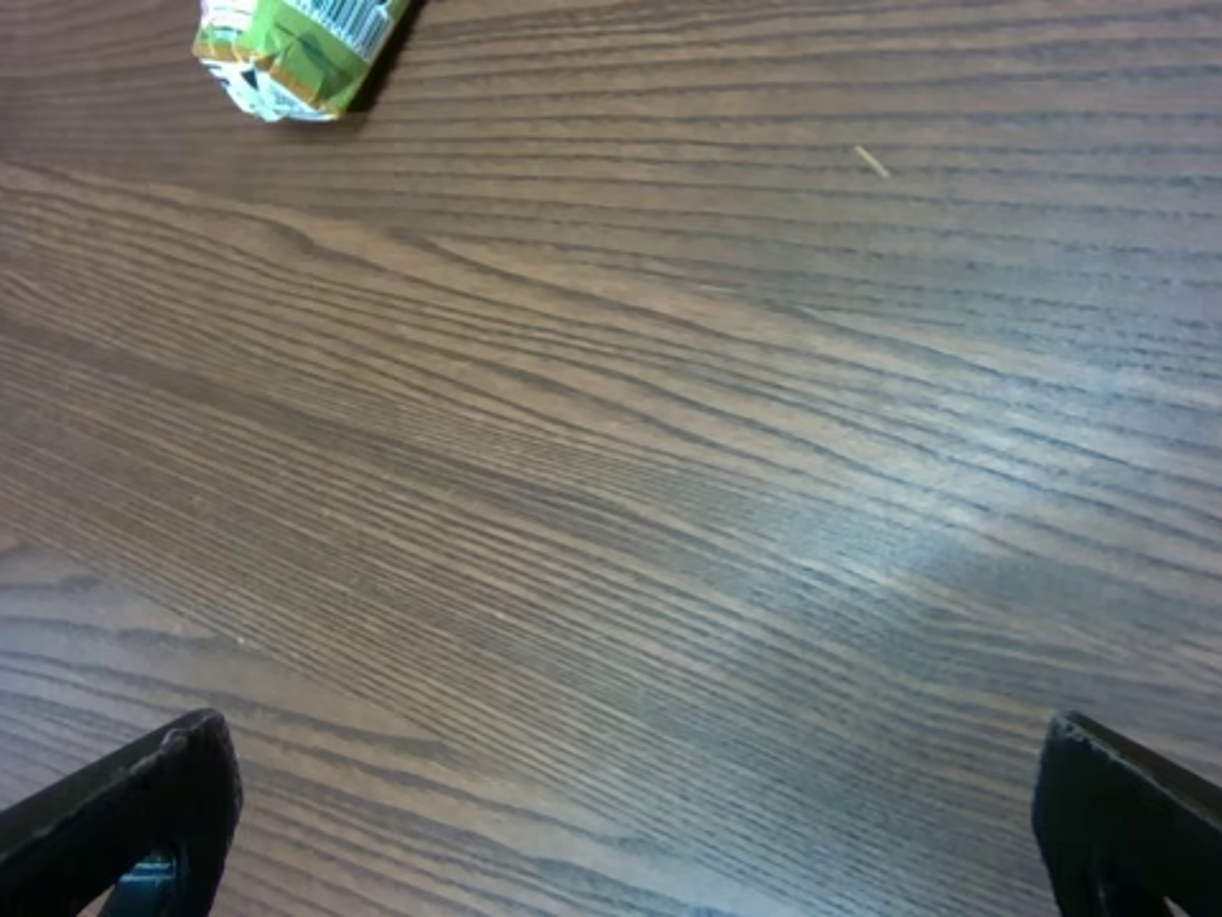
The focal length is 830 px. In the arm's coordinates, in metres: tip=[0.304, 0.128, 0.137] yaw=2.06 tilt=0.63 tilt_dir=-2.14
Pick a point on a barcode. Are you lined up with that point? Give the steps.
Barcode: pixel (365, 36)
Where the gripper would land if lowered vertically: (811, 635)
Error right in the image ≈ -0.152 m
Error up in the image ≈ 0.207 m
Image right, in the arm's axes = (cos(yaw), sin(yaw)) = (cos(2.06), sin(2.06)) = (-0.470, 0.883)
Image up, in the arm's axes = (-sin(yaw), cos(yaw)) = (-0.883, -0.470)
Move = error right * image right + error up * image up = -0.152 * (-0.470, 0.883) + 0.207 * (-0.883, -0.470) = (-0.111, -0.232) m
Target = tip + move = (0.304, 0.128) + (-0.111, -0.232) = (0.193, -0.104) m
Distance to move = sqrt((-0.111)^2 + (-0.232)^2) = 0.257 m
Lined up (within 0.02 m)? 0.257 >= 0.02, so no
